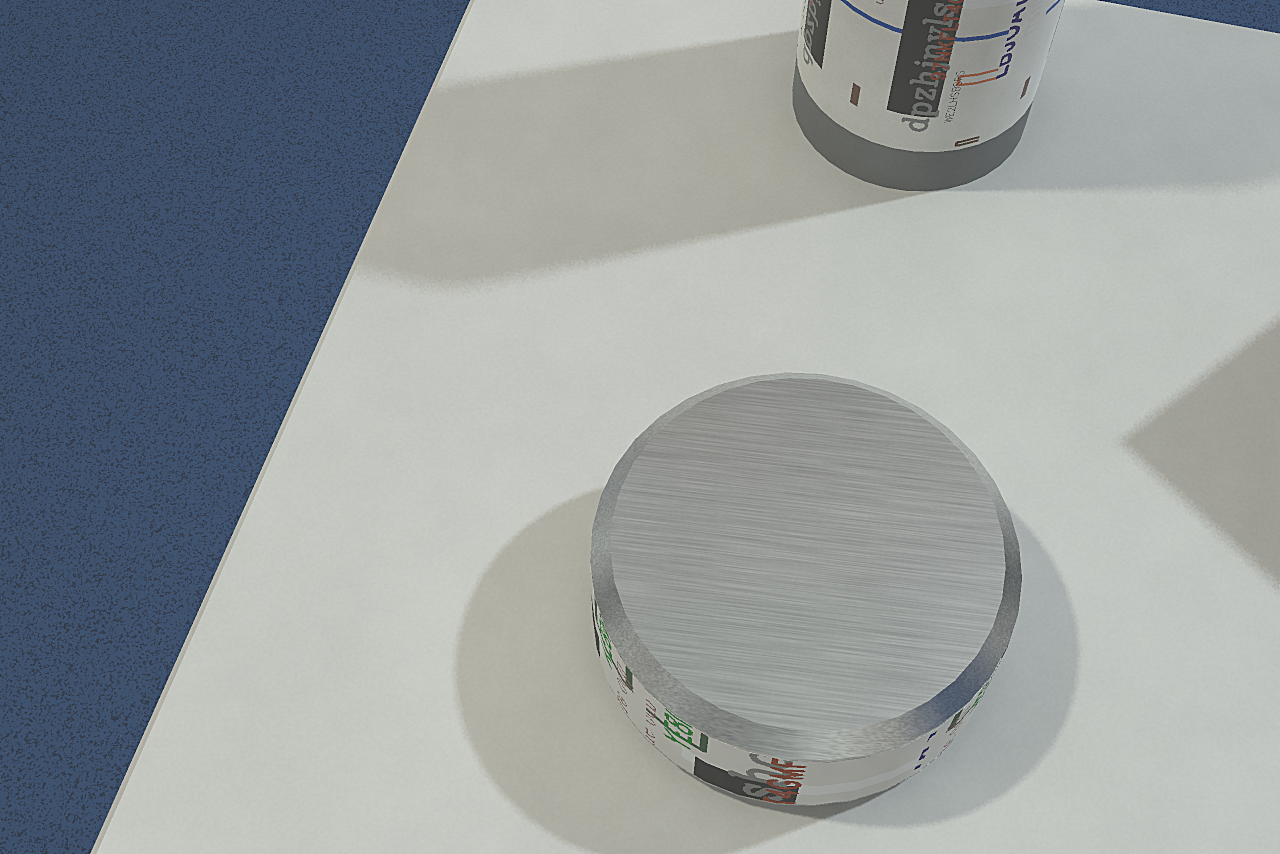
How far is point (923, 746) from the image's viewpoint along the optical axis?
0.978 ft

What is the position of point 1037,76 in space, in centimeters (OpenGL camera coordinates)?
(9.7, 8.5, -38.2)

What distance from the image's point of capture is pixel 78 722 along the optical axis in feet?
3.997

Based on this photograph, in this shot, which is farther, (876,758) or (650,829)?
(650,829)

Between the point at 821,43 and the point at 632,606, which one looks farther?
the point at 821,43

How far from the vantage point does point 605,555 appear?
30.6 centimetres

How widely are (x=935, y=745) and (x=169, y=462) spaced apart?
1133 millimetres

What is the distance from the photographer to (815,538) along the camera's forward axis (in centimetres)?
30.7

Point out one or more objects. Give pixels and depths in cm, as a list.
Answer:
- can (801, 587): 30.1 cm

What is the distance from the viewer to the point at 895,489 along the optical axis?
1.026 ft

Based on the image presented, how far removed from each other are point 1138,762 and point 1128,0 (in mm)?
1464

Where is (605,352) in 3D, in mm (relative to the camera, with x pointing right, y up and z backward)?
(-8, 18, -372)

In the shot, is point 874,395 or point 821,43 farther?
point 821,43

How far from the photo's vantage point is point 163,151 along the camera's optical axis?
151.9cm

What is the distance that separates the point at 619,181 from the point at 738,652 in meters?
0.150

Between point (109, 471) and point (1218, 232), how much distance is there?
1119mm

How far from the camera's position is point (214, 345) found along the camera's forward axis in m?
1.402

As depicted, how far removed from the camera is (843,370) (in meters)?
0.369
